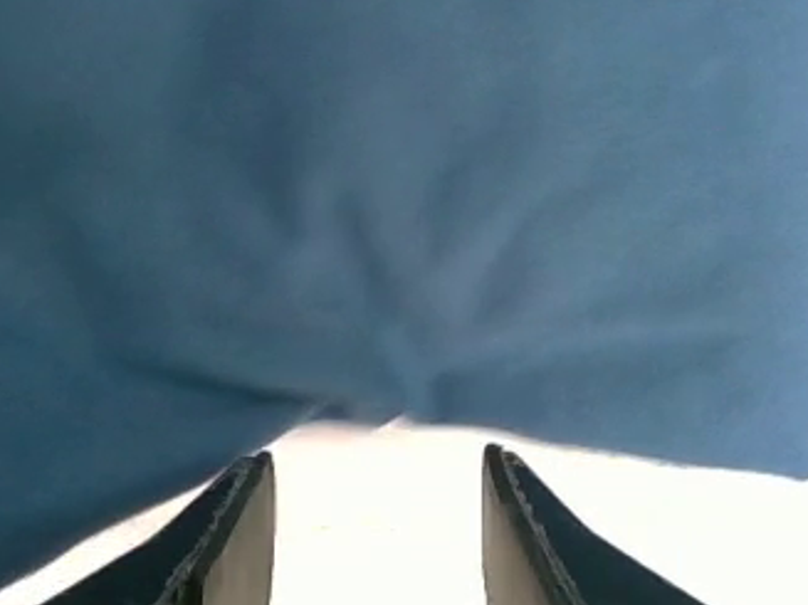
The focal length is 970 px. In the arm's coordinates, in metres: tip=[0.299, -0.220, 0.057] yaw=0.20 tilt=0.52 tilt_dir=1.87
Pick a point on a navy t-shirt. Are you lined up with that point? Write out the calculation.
Navy t-shirt: pixel (70, 124)
Going straight down, the gripper lands at: (380, 424)
Offset right in the image ≈ -0.042 m
Offset up in the image ≈ 0.052 m
Image right, in the arm's axes = (cos(yaw), sin(yaw)) = (cos(0.20), sin(0.20)) = (0.980, 0.199)
Image up, in the arm's axes = (-sin(yaw), cos(yaw)) = (-0.199, 0.980)
Move = offset right × image right + offset up × image up = -0.042 × (0.980, 0.199) + 0.052 × (-0.199, 0.980) = (-0.052, 0.043) m
Target = tip + move = (0.299, -0.220) + (-0.052, 0.043) = (0.247, -0.177) m
Distance to move = √((-0.052)² + 0.043²) = 0.067 m
Lined up (within 0.02 m)? 0.067 ≥ 0.02, so no
